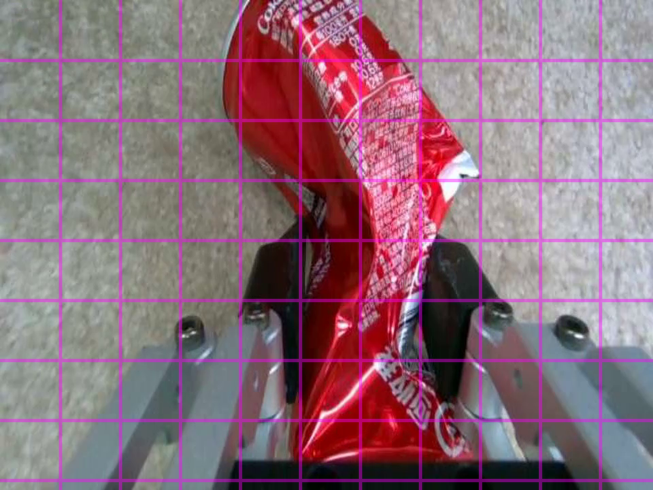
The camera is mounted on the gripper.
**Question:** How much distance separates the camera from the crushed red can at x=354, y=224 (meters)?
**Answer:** 0.103 m.

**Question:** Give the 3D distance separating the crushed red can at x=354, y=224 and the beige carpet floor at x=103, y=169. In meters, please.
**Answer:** 0.099 m.

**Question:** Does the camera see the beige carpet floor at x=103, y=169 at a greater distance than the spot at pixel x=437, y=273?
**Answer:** Yes.

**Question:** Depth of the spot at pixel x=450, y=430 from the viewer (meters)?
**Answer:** 0.094 m.

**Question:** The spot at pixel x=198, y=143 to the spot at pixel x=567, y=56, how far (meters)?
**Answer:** 0.201 m.

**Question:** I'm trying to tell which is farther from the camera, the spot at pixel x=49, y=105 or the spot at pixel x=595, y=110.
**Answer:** The spot at pixel x=595, y=110.

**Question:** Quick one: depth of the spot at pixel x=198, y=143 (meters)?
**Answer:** 0.136 m.

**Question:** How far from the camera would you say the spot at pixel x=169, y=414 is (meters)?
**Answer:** 0.071 m.

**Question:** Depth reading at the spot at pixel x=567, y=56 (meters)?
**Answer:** 0.186 m.

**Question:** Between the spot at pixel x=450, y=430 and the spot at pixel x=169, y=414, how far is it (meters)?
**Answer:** 0.075 m.

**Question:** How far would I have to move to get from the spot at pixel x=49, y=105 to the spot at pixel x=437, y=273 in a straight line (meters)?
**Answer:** 0.153 m.

